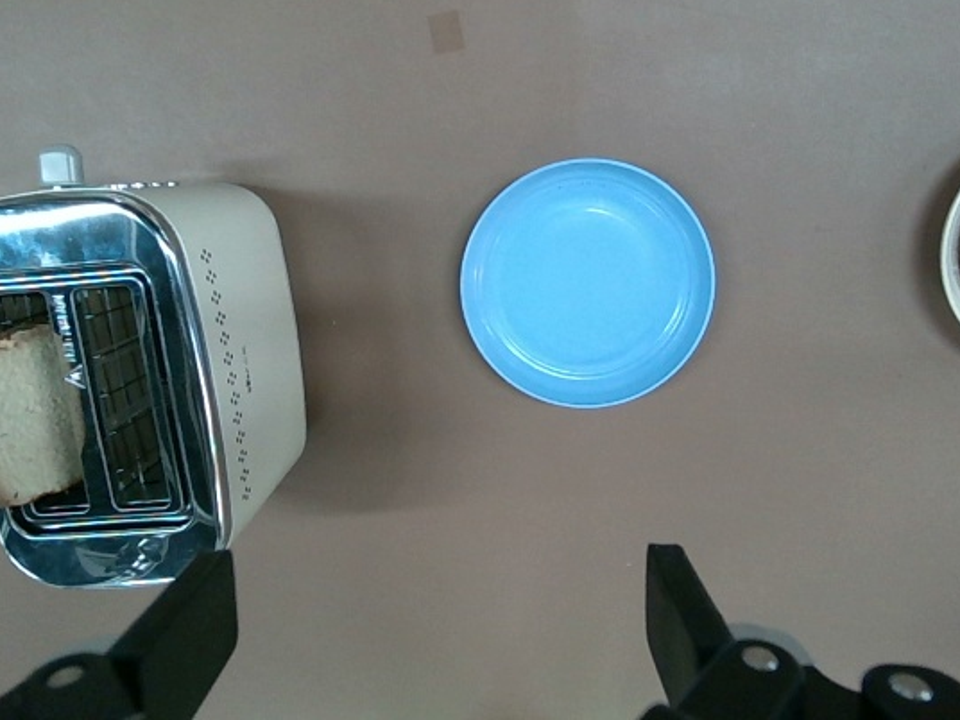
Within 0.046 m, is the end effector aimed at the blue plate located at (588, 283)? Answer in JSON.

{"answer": false}

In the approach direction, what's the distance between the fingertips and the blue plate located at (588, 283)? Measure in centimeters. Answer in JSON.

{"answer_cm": 39.8}

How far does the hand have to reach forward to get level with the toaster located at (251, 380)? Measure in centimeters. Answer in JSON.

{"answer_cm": 30.2}

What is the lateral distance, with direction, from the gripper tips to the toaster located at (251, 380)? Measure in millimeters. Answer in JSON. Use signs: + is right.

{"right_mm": -150}

